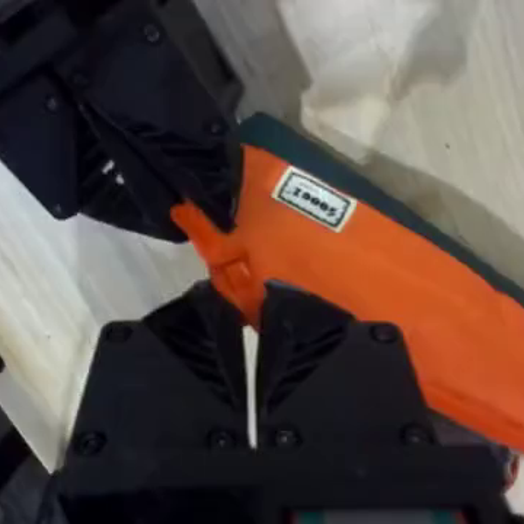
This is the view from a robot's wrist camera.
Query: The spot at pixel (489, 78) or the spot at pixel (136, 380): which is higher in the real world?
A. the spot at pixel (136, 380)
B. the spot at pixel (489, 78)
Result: A
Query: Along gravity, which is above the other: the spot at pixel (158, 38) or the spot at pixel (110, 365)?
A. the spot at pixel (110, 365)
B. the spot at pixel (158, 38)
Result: A
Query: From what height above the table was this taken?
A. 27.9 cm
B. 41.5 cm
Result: A
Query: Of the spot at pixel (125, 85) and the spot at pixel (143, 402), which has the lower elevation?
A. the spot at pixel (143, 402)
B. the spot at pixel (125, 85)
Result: B
